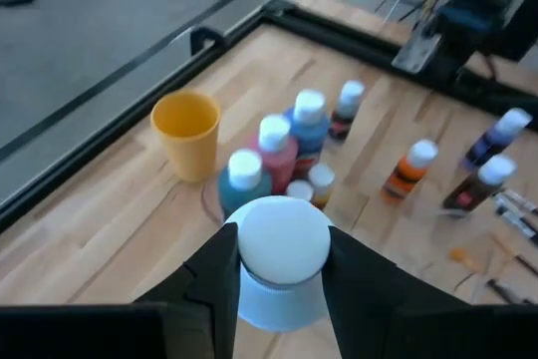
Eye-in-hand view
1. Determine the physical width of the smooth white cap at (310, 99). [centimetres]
Approximately 2.8 cm
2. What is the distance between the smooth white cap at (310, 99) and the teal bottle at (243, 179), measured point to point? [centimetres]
Approximately 11.0 cm
